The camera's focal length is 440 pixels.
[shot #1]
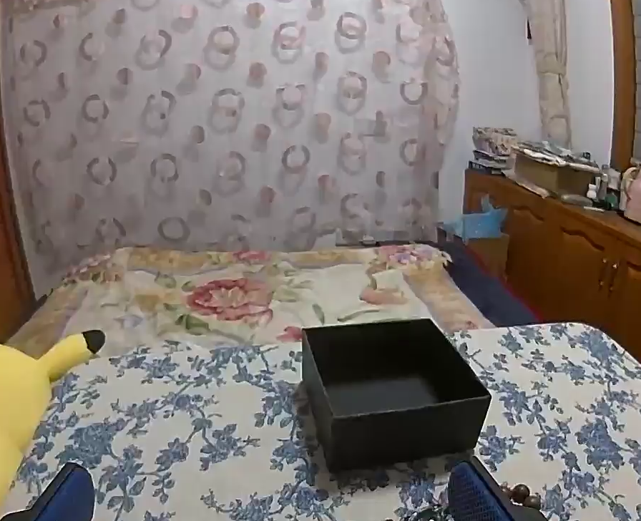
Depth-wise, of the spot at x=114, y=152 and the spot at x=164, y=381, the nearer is the spot at x=164, y=381.
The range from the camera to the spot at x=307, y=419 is 36 centimeters.
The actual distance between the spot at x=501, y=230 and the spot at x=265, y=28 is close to 150 centimeters.
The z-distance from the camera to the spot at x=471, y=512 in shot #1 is 9 centimeters.
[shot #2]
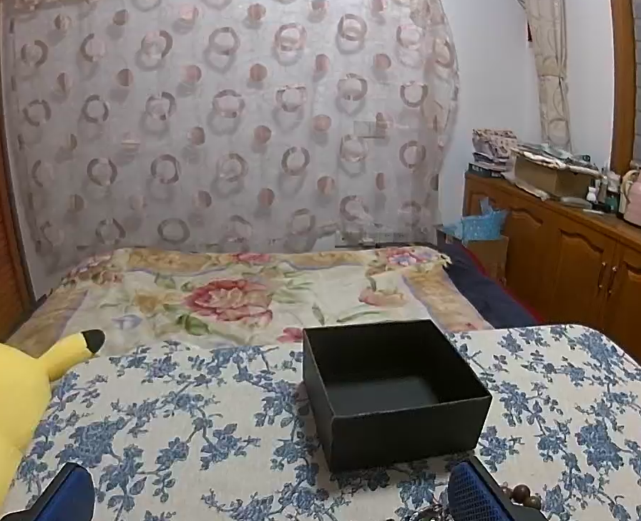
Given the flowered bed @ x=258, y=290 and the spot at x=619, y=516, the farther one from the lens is the flowered bed @ x=258, y=290.
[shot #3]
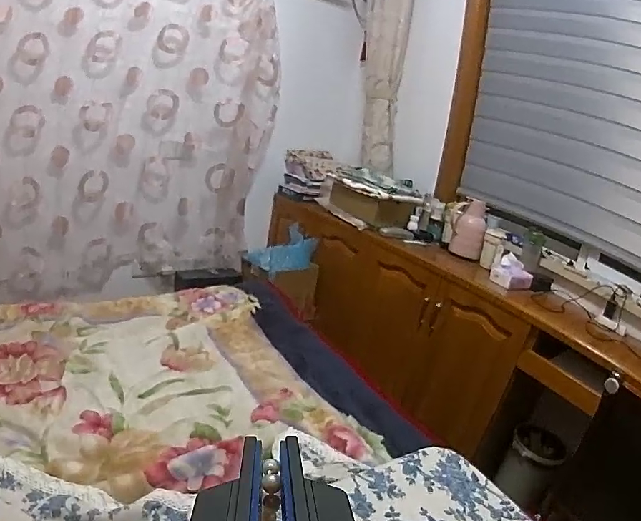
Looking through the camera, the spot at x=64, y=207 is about 172 centimeters away.
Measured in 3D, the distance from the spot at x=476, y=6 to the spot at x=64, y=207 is 213 centimeters.
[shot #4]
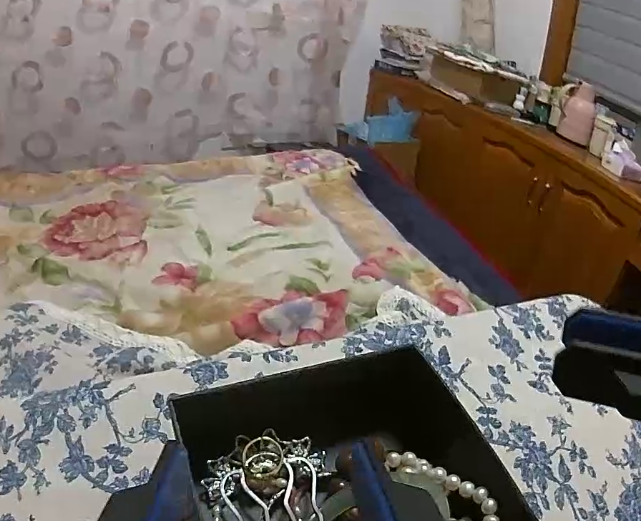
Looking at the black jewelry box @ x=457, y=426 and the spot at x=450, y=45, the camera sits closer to the black jewelry box @ x=457, y=426.
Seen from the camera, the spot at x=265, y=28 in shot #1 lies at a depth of 196 centimeters.
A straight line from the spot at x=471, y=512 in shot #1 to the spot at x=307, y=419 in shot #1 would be 29 centimeters long.
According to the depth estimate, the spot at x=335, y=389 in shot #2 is 40 centimeters from the camera.
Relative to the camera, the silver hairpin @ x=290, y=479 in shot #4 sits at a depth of 19 centimeters.
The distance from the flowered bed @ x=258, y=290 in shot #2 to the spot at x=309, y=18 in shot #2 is 149 centimeters.
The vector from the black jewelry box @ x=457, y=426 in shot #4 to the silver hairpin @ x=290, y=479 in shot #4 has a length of 9 centimeters.
